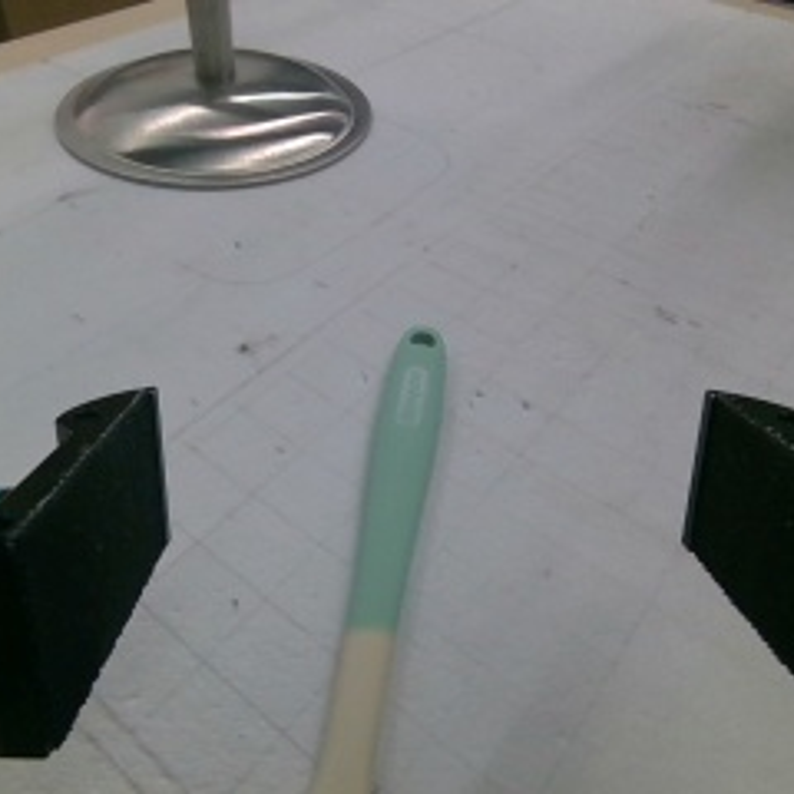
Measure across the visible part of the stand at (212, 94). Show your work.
Real span: about 14.5 cm
Endpoints: (67, 94), (362, 94)
Span in the image = 362 - 67 = 295 px
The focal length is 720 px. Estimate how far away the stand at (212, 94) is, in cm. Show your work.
Distance from the camera = focal length * real span / span in the image = 720 * 14.5 / 295 = 35.4 cm
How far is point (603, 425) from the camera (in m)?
0.21
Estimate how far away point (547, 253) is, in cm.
27.8
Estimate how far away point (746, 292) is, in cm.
26.6
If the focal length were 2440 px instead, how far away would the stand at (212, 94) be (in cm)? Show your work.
Distance from the camera = focal length * real span / span in the image = 2440 * 14.5 / 295 = 119.9 cm
